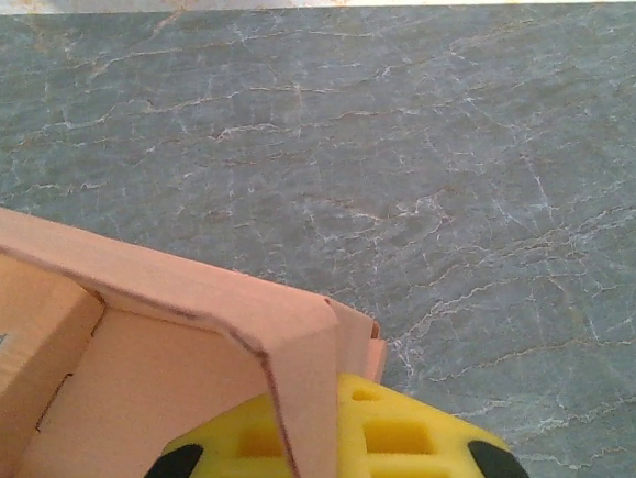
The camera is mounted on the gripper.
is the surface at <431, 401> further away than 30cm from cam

no

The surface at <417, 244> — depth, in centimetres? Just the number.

23.6

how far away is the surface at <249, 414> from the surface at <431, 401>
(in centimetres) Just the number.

14.1

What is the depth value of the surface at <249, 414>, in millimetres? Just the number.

74

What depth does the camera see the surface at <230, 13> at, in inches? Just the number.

14.7

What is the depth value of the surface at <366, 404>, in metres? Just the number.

0.076

